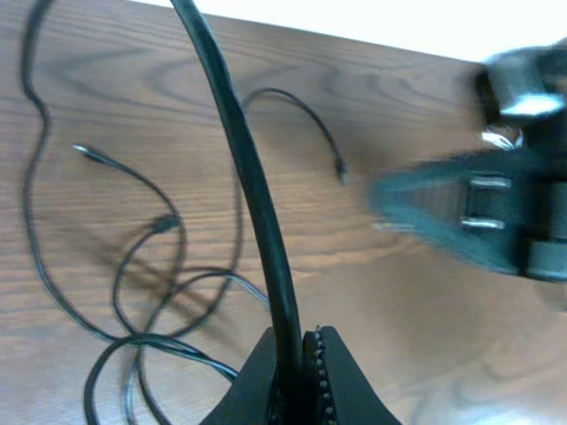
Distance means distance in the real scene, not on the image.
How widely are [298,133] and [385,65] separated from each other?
24.4 cm

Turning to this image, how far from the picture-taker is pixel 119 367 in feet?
1.112

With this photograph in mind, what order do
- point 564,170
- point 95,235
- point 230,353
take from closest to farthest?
point 564,170, point 95,235, point 230,353

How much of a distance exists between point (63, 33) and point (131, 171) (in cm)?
16.0

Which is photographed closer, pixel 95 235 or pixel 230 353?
pixel 95 235

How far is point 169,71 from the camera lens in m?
0.444

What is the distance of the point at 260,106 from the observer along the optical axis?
1.600ft

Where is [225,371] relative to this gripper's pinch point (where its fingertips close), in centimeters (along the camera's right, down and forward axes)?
(-6.0, 12.1, 28.1)

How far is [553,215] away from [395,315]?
0.340 meters

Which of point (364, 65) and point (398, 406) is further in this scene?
point (364, 65)

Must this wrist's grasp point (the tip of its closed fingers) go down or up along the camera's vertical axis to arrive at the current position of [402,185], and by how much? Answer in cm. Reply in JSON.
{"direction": "up", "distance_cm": 4.8}

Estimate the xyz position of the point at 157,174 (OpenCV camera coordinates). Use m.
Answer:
(-0.130, -0.040, 0.403)

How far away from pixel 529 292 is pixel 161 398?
2.002 feet

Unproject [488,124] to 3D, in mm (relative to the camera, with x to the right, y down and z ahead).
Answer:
(127, -55, 231)

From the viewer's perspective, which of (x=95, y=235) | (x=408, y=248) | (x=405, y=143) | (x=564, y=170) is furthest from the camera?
(x=405, y=143)

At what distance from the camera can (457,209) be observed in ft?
0.657

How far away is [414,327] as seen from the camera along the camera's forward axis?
501mm

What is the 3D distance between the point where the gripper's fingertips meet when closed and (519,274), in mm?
142

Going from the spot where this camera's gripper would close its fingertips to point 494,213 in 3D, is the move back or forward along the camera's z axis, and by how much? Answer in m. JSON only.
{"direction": "forward", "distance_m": 0.098}

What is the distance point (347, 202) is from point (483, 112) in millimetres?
283

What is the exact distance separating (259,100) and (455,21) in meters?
0.393

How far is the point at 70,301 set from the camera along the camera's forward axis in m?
0.336

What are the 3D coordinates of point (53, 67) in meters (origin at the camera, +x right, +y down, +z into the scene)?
(-0.226, -0.143, 0.386)

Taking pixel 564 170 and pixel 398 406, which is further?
pixel 398 406

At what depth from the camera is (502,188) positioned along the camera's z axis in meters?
0.194

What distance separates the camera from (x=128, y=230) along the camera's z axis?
0.374m

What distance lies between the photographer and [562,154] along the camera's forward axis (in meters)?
0.184
